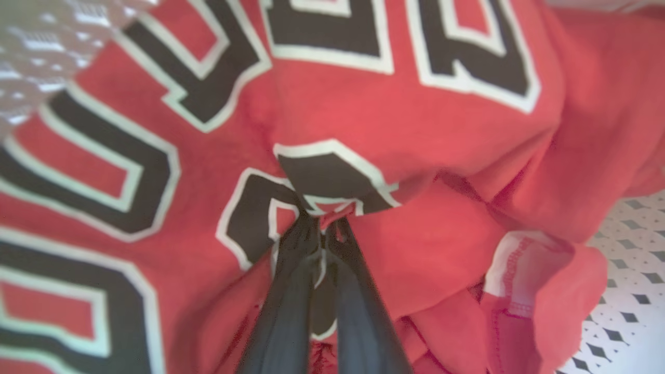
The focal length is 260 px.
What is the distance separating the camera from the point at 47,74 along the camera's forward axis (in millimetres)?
136

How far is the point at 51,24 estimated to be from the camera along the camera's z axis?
0.13m

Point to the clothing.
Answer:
[416, 130]
